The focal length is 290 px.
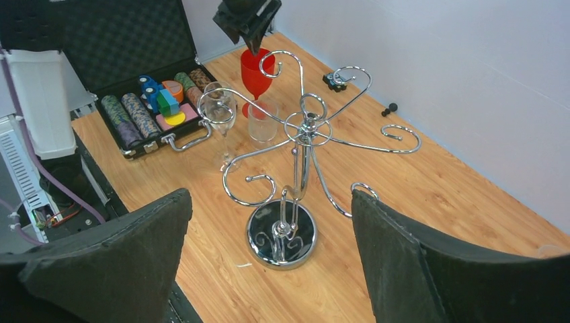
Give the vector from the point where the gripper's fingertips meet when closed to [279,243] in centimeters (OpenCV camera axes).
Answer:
(0.0, 14.6, 41.4)

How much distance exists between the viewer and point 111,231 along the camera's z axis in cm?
8.9

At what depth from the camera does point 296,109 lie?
2.649 ft

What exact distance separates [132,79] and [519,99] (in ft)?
2.977

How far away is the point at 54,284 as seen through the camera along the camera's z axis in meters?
0.061

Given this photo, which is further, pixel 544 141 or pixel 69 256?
pixel 544 141

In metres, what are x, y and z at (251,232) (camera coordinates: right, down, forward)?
(-0.062, 0.144, 0.573)

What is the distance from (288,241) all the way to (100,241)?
0.509 meters

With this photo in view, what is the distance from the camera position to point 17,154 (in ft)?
2.093

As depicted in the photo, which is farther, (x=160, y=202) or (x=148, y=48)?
(x=148, y=48)

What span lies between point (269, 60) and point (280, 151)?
0.215 metres

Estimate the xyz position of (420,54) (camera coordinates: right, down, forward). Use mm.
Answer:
(339, -258, 701)

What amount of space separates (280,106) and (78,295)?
76.4cm

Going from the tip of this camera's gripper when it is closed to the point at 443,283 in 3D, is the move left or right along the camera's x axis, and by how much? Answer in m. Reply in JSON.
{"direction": "right", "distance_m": 0.042}

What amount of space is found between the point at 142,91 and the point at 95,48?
0.137 m

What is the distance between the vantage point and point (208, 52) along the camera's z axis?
3.068 feet

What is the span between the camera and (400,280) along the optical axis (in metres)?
0.086

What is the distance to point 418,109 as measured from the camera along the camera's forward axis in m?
0.780

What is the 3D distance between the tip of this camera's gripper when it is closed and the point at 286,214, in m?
0.441

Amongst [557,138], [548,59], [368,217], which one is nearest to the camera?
[368,217]

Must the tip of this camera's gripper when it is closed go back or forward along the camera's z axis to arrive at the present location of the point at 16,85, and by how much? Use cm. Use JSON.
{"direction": "forward", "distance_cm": 23.5}

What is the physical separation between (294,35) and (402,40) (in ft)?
1.318

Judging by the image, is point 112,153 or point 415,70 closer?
point 112,153

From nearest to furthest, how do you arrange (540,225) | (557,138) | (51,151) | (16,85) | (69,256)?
(69,256)
(16,85)
(51,151)
(557,138)
(540,225)

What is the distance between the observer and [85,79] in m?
0.693

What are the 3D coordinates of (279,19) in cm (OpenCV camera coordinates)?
(-0.8, -49.5, 101.3)

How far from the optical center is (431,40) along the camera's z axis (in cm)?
66.7
